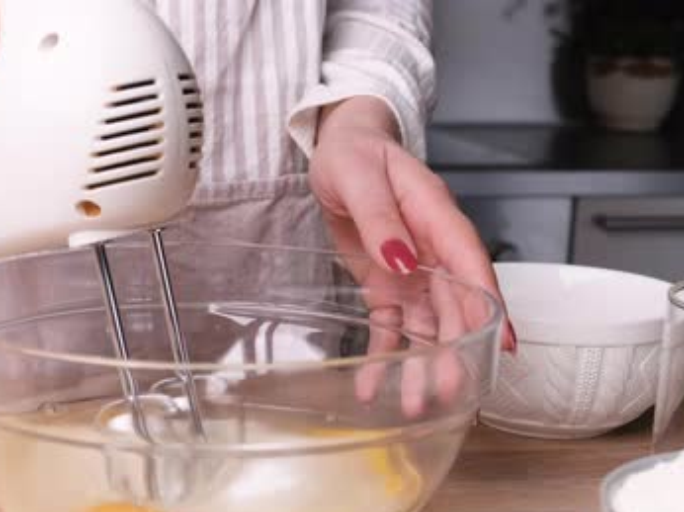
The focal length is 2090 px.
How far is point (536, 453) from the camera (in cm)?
109.6
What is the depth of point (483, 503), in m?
1.029
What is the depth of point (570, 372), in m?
1.091
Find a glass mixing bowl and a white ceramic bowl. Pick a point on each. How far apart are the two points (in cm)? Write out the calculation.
Glass mixing bowl: at (257, 380), depth: about 92.3 cm
White ceramic bowl: at (576, 350), depth: about 109.0 cm
Gap in the image plane: about 17.5 cm
Depth gap = 109.0 - 92.3 = 16.7 cm
Distance = sqrt(gap in the image plane^2 + depth gap^2) = sqrt(17.5^2 + 16.7^2) = 24.2 cm
